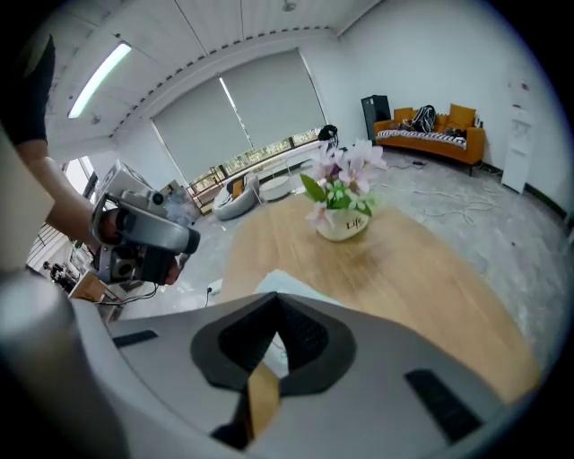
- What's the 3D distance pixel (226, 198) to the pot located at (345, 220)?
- 7.7 ft
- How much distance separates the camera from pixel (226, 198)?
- 7.4 ft
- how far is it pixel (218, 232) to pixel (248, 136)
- 7.4 ft
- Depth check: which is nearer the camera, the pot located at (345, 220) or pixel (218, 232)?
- the pot located at (345, 220)
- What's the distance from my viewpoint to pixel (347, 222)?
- 0.9 ft
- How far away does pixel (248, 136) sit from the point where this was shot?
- 8.7 ft
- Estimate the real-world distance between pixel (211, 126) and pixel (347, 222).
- 11.4 ft
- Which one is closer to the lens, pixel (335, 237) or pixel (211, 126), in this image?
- pixel (335, 237)
